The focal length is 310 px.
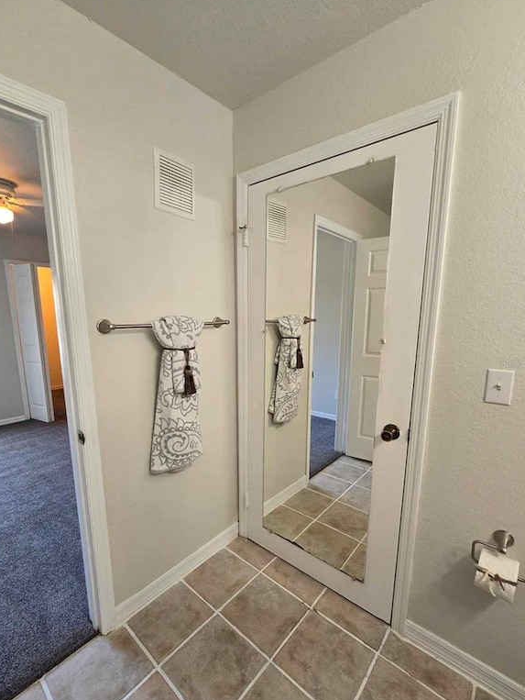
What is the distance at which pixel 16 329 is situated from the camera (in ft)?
12.7

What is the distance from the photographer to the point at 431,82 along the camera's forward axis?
3.69 ft

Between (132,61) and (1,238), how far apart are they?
11.7ft

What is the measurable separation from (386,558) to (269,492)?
695mm

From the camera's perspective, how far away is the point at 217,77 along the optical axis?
1436 millimetres

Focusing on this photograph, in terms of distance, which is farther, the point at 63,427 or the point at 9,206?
the point at 63,427

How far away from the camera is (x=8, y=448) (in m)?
3.16

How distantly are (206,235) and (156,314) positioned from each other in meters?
0.50

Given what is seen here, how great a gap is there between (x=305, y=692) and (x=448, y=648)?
61cm

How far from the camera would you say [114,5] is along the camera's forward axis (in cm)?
109

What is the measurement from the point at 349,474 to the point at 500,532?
2.04ft

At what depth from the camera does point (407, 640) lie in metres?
1.31

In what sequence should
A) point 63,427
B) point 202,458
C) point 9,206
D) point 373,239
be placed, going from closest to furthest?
1. point 373,239
2. point 202,458
3. point 9,206
4. point 63,427

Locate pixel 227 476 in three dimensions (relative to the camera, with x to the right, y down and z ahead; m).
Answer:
(-0.22, 0.78, 1.85)

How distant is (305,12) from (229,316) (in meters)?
1.21

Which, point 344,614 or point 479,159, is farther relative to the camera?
point 344,614

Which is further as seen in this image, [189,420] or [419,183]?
[189,420]

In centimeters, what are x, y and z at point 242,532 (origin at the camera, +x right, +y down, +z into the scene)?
(-13, 118, 194)

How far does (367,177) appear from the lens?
132cm

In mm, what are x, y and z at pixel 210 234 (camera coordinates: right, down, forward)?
(-271, -586, 1612)

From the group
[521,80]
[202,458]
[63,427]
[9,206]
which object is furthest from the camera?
[63,427]

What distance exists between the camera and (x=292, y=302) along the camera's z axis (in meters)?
1.68

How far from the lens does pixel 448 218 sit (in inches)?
44.0
